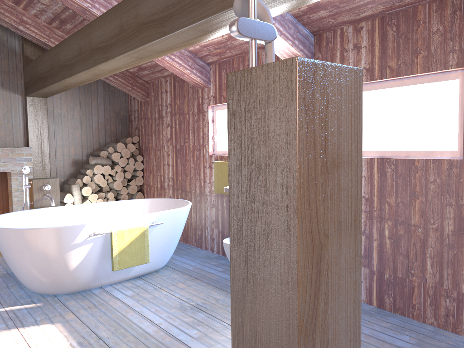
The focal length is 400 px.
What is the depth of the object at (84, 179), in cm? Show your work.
Endpoints: (78, 174), (89, 182)
True size ≈ 19.7 cm
Apparent size = √((89 − 78)² + (182 − 174)²) = 14 px
Depth = focal length × true size ÷ apparent size = 400 × 19.7 ÷ 14 = 562.9 cm
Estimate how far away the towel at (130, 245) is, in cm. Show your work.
Endpoints: (130, 228), (130, 267)
True size ≈ 35.2 cm
Apparent size = 267 − 228 = 39 px
Depth = focal length × true size ÷ apparent size = 400 × 35.2 ÷ 39 = 361.0 cm
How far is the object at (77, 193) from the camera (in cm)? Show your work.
Endpoints: (73, 184), (78, 204)
True size ≈ 28.6 cm
Apparent size = √((78 − 73)² + (204 − 184)²) = 21 px
Depth = focal length × true size ÷ apparent size = 400 × 28.6 ÷ 21 = 544.8 cm
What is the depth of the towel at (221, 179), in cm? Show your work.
Endpoints: (220, 161), (221, 194)
True size ≈ 35.9 cm
Apparent size = √((221 − 220)² + (194 − 161)²) = 33 px
Depth = focal length × true size ÷ apparent size = 400 × 35.9 ÷ 33 = 435.2 cm
